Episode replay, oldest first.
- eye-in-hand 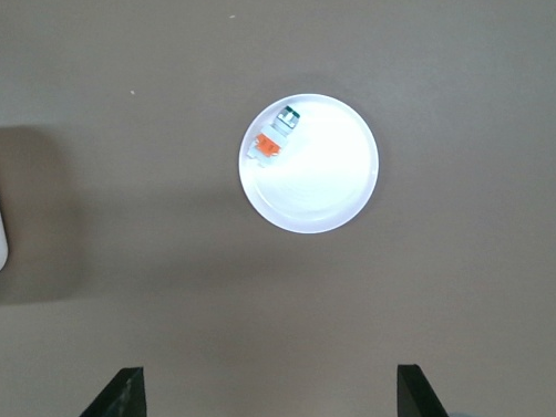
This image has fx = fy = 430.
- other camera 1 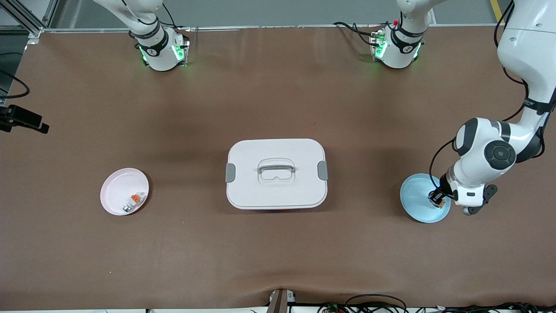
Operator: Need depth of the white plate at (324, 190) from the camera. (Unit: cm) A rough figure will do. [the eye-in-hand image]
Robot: 58cm
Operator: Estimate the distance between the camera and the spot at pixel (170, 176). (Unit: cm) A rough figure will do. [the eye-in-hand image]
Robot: 60cm
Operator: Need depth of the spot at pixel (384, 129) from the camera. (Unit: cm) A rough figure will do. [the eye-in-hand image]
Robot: 57cm
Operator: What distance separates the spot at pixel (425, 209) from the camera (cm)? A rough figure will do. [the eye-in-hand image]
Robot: 58cm
